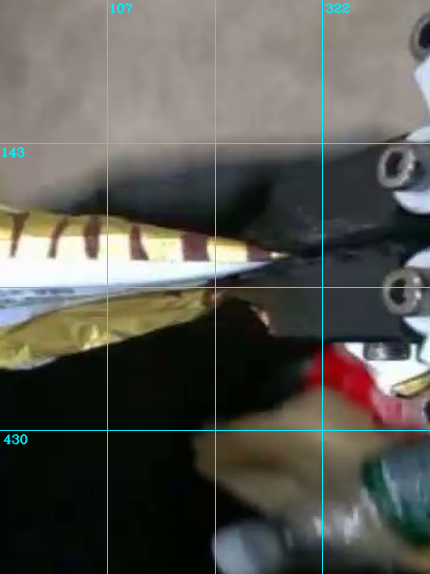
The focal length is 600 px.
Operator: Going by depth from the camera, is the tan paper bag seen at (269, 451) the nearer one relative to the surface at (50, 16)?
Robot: yep
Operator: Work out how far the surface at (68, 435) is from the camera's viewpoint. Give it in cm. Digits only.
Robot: 32.3
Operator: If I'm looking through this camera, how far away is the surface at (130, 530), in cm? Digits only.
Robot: 33.2
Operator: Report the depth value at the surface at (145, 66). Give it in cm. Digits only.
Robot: 69.1
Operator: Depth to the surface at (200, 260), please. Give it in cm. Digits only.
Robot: 12.3
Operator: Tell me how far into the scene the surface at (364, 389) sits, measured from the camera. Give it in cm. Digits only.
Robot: 40.1
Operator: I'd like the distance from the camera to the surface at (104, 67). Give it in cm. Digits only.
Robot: 72.7
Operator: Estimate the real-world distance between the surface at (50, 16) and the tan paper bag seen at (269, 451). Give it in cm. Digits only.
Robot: 63.0
